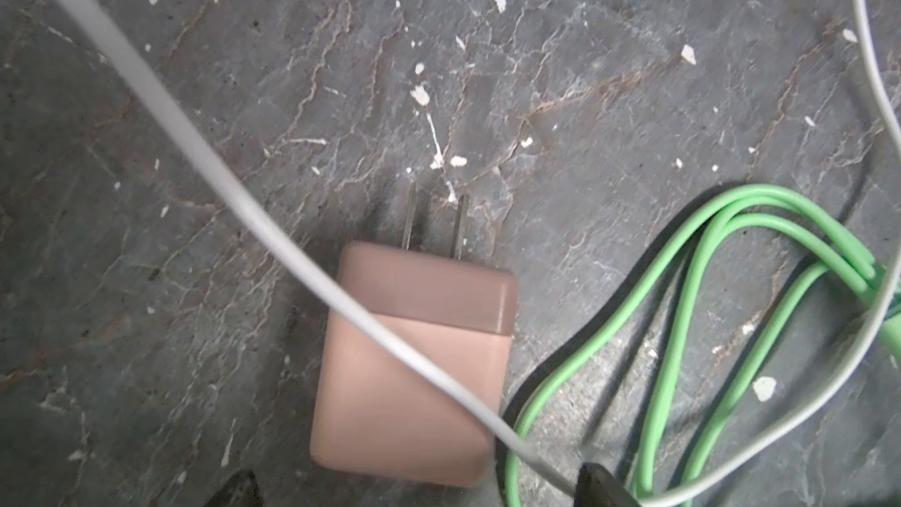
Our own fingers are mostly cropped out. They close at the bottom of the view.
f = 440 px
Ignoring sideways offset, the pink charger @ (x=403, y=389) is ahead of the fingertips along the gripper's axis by 1 centimeter.
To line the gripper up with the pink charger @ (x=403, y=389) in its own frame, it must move 2 centimeters up.
